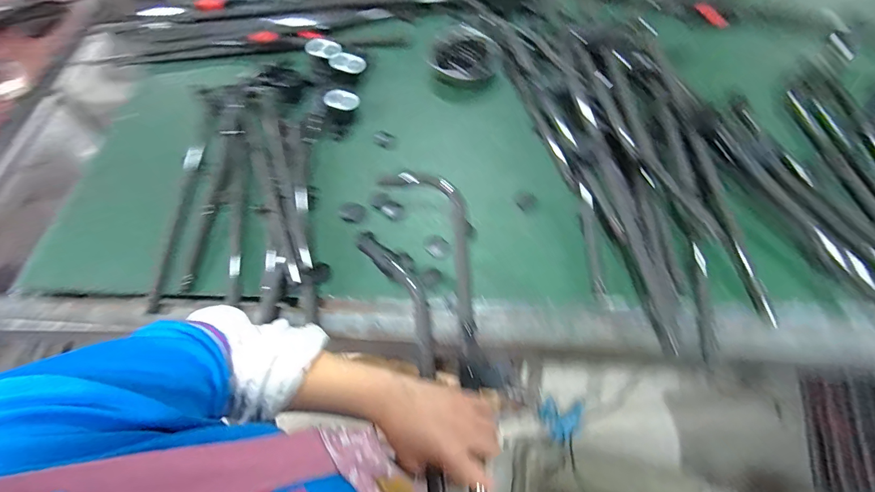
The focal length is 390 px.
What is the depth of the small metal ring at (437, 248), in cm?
66.6
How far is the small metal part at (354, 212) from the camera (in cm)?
70.6
